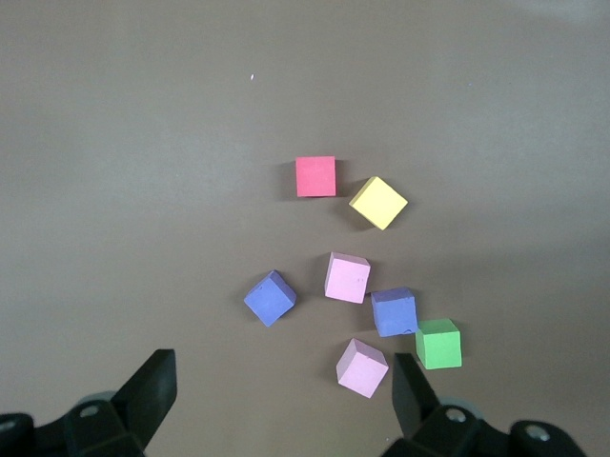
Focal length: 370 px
Q1. i need the depth for pixel 340,174
Round it.
A1. Maybe 25 inches.

Q2. is pixel 248,244 closer than 11 inches to the camera
A2. Nope.

Q3. How far from the camera would you say pixel 525,404 is? Round it.
A3. Depth: 26 inches.

Q4. Estimate the camera's range to pixel 421,264. Round it.
A4. Estimated at 25 inches.

Q5. Tell me the distance between the camera and pixel 424,364. Round it.
A5. Close to 24 inches.

Q6. Could you estimate how far pixel 72,94 is from the camera? Round it.
A6. The camera is 24 inches from pixel 72,94.

Q7. What's the camera's distance to pixel 239,150? Round it.
A7. Pixel 239,150 sits about 25 inches away.

